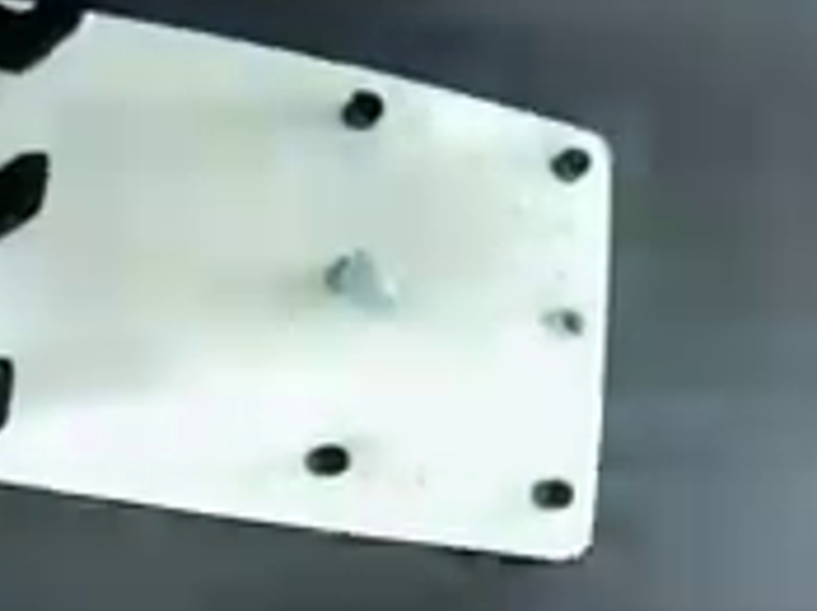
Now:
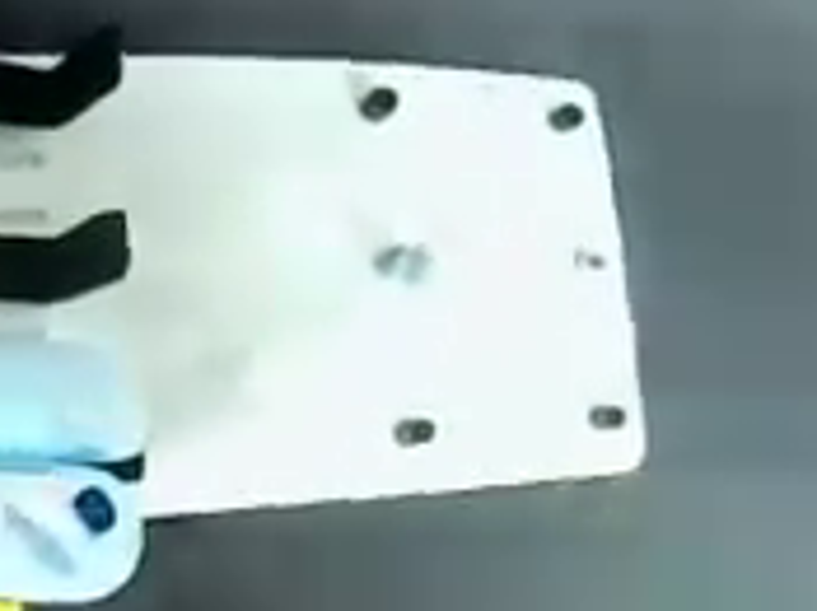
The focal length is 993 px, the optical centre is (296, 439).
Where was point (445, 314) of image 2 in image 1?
[392, 344]
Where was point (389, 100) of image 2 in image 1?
[374, 108]
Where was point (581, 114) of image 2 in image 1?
[588, 164]
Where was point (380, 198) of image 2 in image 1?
[345, 208]
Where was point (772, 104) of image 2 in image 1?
[810, 203]
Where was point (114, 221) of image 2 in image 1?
[35, 163]
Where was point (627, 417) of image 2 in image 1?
[577, 499]
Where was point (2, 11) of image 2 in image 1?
out of view
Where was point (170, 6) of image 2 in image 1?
out of view
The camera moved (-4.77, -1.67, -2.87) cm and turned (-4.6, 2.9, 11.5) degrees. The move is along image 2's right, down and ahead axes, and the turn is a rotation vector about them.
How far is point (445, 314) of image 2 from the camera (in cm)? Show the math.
Match in image 1: (392, 344)
Lens distortion: small
Corrected for the turn = (392, 344) rotated by (4.6, -2.9, -11.5) degrees = (314, 251)
Shift in x = 314 - 445 = -131 px
Pixels from centre = 314 - 296 = 18 px
Depth = (focal length * move right - pixels from centre * move ahead) / shift = (993 * (-4.77) - 18 * (-2.87)) / (-131) = (-4736.61 - (-51.66)) / (-131) = -4684.95 / (-131) = 35.8 cm
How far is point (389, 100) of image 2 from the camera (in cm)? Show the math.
Match in image 1: (374, 108)
Lens distortion: too large to triangulate
Depth by eye: about 33.7 cm
